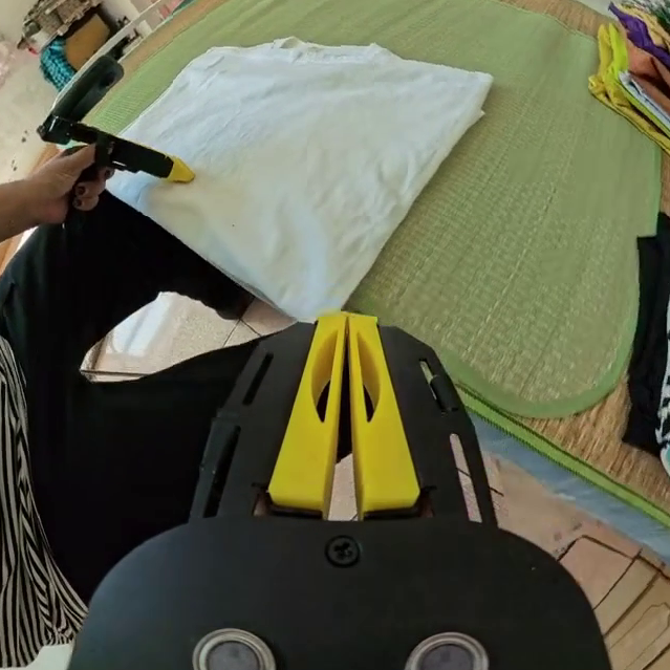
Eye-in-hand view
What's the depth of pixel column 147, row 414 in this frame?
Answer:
27.6 cm.
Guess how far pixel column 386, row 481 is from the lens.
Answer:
6.4 cm.
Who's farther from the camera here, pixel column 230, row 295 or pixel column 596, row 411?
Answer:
Pixel column 230, row 295.
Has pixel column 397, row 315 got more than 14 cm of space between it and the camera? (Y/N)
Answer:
Y.
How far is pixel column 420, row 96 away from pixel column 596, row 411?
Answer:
48.4 cm.
